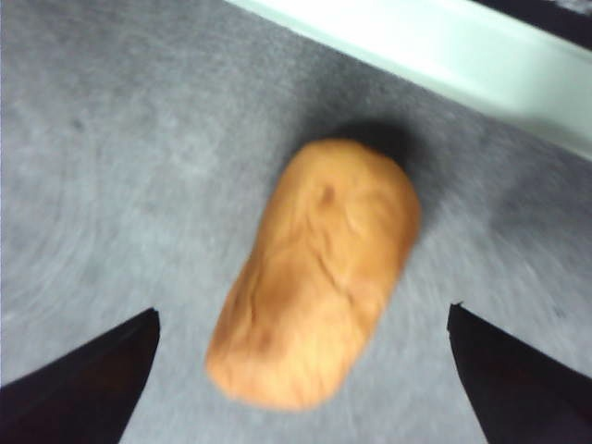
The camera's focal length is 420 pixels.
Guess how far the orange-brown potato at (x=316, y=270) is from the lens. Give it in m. 0.12
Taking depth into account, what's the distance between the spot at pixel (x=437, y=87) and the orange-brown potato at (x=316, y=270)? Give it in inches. 2
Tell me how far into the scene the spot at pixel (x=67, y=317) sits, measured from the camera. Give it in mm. 192
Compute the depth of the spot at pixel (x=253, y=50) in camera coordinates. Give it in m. 0.15
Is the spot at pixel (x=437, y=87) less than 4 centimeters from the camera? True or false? false
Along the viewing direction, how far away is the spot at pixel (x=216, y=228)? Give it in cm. 17
